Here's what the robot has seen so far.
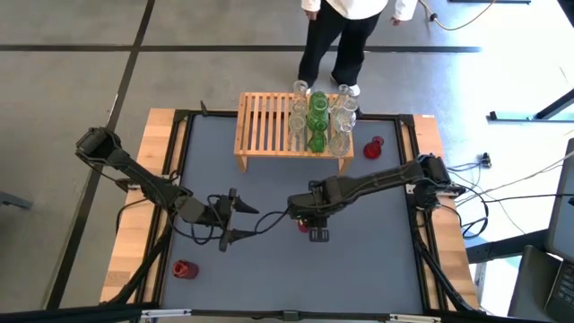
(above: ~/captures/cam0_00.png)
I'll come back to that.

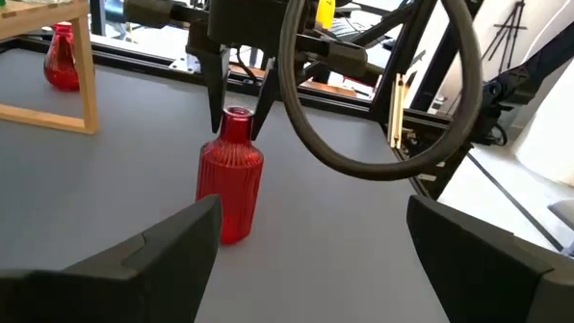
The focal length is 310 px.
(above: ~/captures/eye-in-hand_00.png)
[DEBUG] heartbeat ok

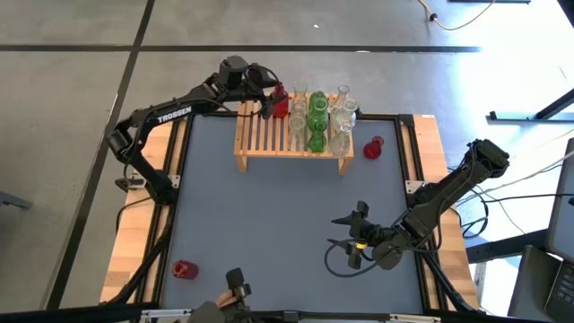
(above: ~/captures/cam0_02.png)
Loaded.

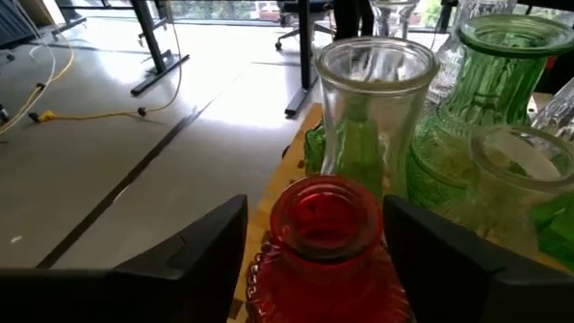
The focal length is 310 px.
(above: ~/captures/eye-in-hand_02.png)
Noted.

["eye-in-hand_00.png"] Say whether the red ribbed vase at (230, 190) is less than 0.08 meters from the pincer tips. no
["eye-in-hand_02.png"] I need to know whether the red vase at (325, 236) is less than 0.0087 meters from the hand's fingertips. no
